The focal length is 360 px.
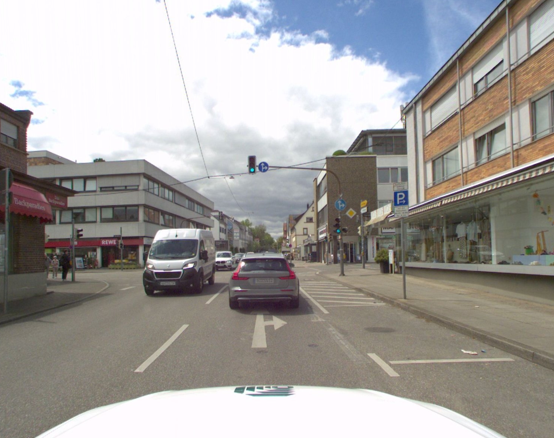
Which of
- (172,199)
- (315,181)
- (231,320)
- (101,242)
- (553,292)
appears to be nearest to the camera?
(231,320)

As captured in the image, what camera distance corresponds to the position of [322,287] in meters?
14.7

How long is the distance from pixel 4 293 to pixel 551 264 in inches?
583

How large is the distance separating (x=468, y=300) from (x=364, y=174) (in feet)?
96.7

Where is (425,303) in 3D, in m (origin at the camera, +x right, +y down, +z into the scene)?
(3.67, 2.10, 9.11)

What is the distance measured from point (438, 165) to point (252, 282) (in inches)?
709

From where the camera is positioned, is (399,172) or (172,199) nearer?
(399,172)

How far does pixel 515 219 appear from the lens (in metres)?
11.1

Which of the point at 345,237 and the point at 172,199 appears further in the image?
the point at 172,199

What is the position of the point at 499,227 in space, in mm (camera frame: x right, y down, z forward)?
(6534, 276, 11093)

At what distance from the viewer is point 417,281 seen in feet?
47.9

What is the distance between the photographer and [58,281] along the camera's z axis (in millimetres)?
19890

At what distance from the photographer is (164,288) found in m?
12.9

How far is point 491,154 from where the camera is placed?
49.6ft

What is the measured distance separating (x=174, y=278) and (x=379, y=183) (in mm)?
29514

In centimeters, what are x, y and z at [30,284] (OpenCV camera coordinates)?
(-838, 221, 1176)

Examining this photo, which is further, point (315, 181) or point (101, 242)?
point (315, 181)

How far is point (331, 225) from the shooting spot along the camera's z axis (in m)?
37.2

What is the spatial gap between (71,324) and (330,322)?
18.9ft

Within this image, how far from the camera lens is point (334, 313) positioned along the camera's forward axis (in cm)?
863

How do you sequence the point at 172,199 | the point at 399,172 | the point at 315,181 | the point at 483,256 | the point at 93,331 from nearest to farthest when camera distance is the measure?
the point at 93,331, the point at 483,256, the point at 399,172, the point at 315,181, the point at 172,199

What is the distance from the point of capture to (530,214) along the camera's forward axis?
10.8m

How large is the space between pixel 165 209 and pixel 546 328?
1784 inches
